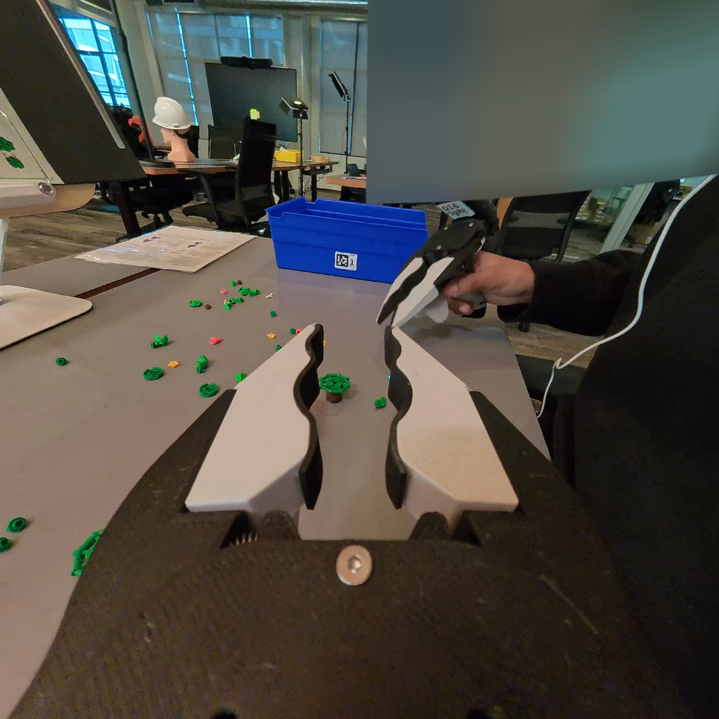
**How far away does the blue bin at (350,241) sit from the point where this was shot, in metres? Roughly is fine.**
Approximately 0.52 metres.

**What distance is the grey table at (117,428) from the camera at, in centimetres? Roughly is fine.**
Approximately 24 centimetres.

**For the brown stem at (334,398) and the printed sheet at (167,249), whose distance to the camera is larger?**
The printed sheet.

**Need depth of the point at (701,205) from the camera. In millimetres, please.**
Approximately 227 millimetres.

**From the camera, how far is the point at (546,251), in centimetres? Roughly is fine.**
Approximately 180 centimetres.

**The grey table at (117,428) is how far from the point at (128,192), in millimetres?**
Approximately 2673 millimetres.

